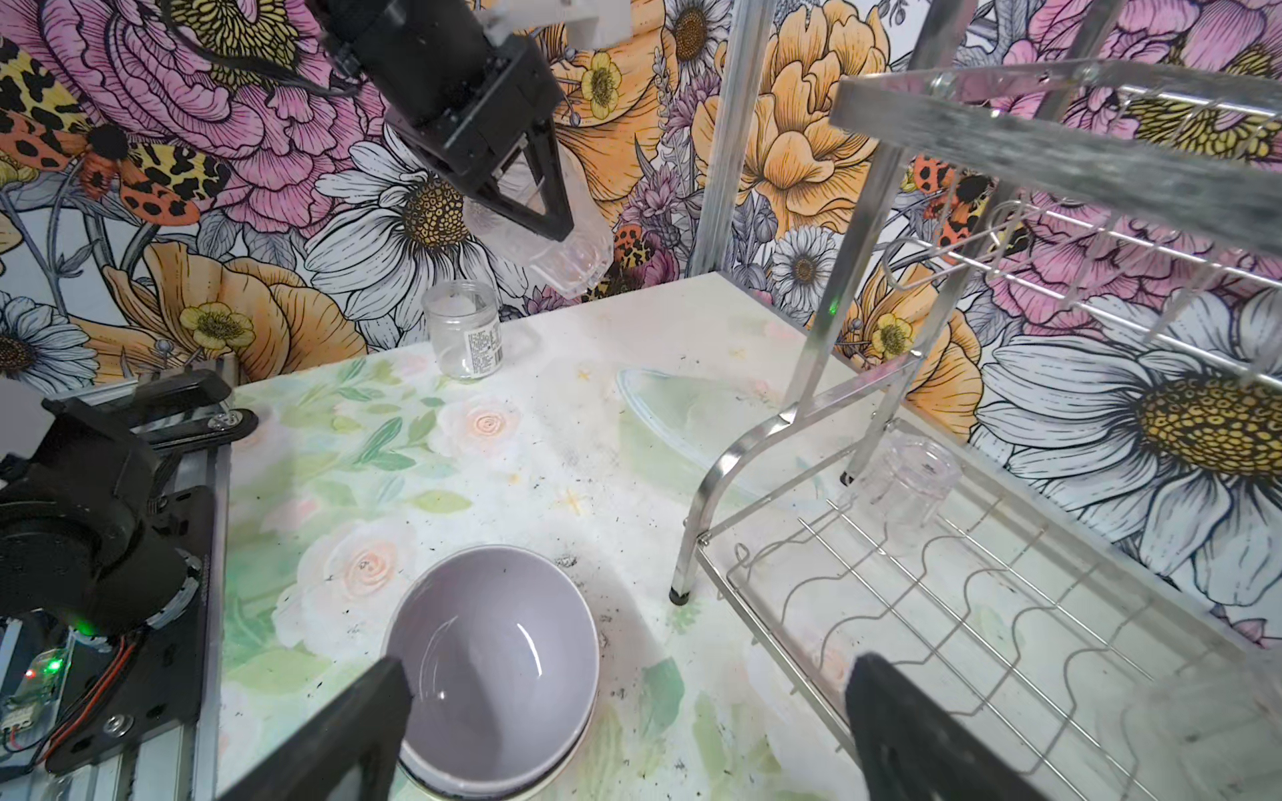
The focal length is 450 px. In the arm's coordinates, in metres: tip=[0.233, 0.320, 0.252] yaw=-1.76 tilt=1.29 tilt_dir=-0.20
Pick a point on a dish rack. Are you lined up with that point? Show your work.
Dish rack: pixel (1017, 615)
Going straight down, the gripper lands: below the picture
Gap right in the picture ≈ 0.348 m
Gap up in the picture ≈ 0.139 m
Picture right, in the arm's axes = (cos(yaw), sin(yaw)) = (cos(-1.76), sin(-1.76)) = (-0.188, -0.982)
Picture up, in the arm's axes = (-sin(yaw), cos(yaw)) = (0.982, -0.188)
Move = gap right × picture right + gap up × picture up = 0.348 × (-0.188, -0.982) + 0.139 × (0.982, -0.188) = (0.071, -0.368) m
Target = tip + move = (0.233, 0.320) + (0.071, -0.368) = (0.304, -0.048) m
Distance to move = √(0.071² + (-0.368)²) = 0.375 m
Lined up (within 0.02 m)? 0.375 ≥ 0.02, so no
